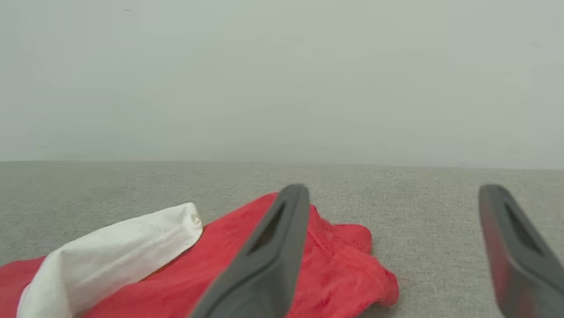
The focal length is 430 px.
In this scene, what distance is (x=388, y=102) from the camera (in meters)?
0.622

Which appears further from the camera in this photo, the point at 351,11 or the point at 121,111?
the point at 121,111

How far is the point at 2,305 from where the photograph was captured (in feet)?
0.842

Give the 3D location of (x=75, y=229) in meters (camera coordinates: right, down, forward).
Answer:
(-0.174, 0.061, 0.418)

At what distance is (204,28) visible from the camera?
0.682 meters

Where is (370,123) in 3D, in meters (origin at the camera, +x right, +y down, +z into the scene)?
(0.134, -0.056, 0.646)

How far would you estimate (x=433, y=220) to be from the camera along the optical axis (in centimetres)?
33.5

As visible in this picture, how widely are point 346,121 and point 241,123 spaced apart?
0.569ft

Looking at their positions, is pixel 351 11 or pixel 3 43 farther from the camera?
pixel 3 43

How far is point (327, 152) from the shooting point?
2.279 ft

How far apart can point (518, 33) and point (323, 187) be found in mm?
345

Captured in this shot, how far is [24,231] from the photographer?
1.409ft

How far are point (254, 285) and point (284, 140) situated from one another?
2.075ft

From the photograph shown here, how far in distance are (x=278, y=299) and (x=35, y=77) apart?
34.30 inches

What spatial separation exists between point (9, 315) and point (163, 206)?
19.0 cm

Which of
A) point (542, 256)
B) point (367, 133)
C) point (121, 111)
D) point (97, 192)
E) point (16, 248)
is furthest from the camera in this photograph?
point (121, 111)

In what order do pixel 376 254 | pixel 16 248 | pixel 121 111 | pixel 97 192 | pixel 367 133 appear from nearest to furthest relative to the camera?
pixel 376 254
pixel 16 248
pixel 97 192
pixel 367 133
pixel 121 111

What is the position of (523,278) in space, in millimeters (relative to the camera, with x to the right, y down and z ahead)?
(44, 22, 71)

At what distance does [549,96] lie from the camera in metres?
0.531

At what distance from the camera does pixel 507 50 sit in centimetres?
53.0

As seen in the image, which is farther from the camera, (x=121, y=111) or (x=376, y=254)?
(x=121, y=111)

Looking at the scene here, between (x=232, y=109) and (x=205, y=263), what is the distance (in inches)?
18.69

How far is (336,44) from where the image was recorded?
617 mm
